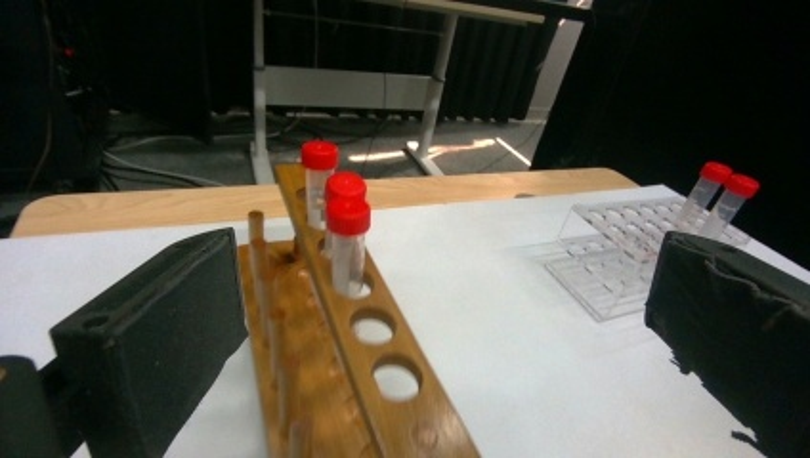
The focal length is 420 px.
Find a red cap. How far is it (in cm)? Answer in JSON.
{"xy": [346, 210], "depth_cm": 19.0}
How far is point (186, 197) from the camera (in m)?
0.432
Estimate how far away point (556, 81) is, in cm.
270.5
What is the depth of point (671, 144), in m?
1.252
